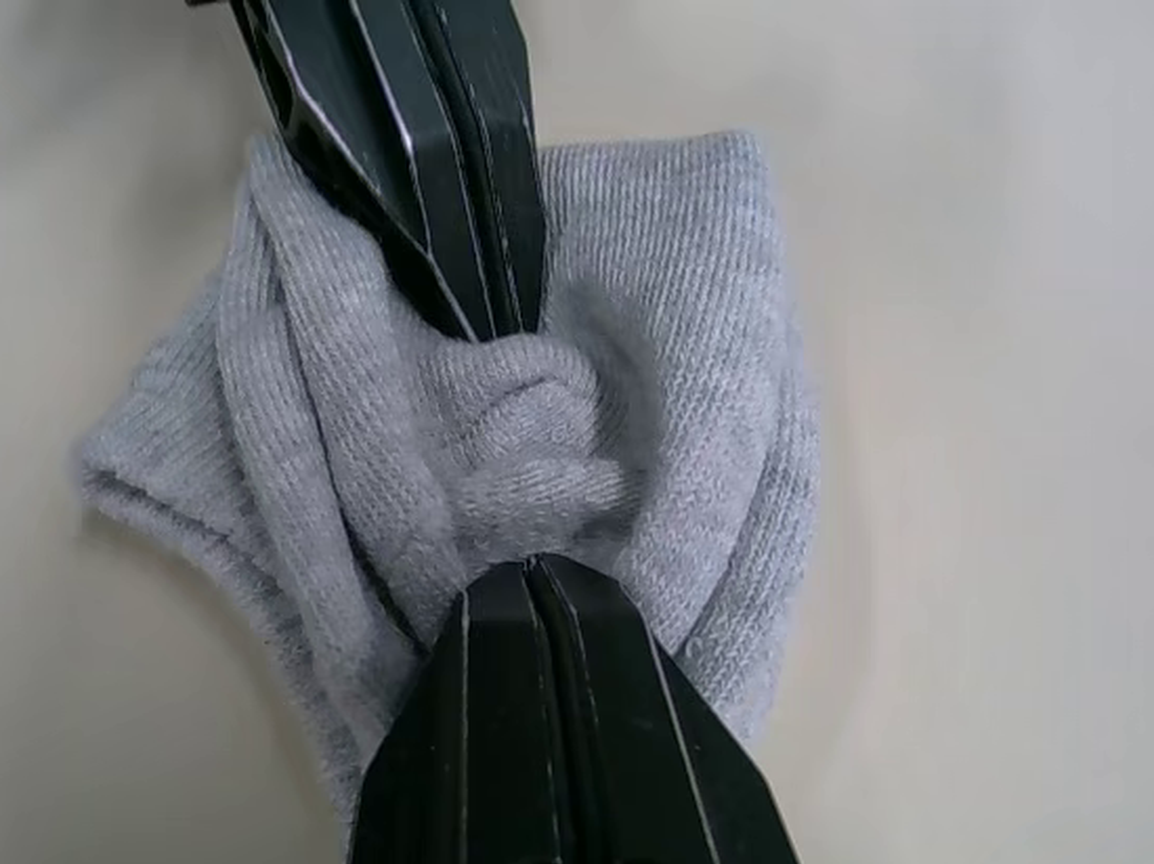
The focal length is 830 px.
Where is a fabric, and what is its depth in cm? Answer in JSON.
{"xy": [343, 460], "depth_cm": 9.4}
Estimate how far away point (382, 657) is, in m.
0.09
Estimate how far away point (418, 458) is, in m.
0.10
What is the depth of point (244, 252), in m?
0.11
